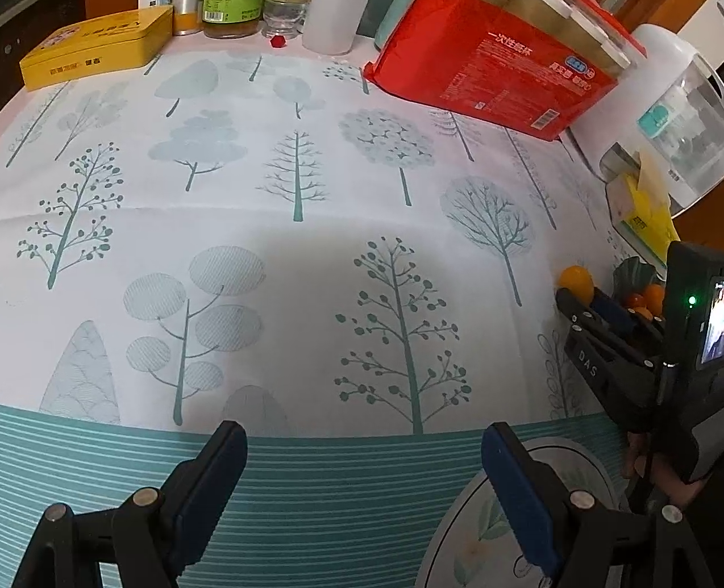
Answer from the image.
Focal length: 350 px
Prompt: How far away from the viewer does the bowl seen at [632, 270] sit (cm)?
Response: Close to 30.1 centimetres.

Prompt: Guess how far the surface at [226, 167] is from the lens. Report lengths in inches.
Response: 8.8 inches from the camera.

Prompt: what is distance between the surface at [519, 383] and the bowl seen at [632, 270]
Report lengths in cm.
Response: About 23.0 centimetres apart.

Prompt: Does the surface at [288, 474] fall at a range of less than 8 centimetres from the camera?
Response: no

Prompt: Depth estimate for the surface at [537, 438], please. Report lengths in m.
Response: Roughly 0.200 metres from the viewpoint.

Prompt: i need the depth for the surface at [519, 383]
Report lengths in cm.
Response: Looks like 21.5 centimetres.

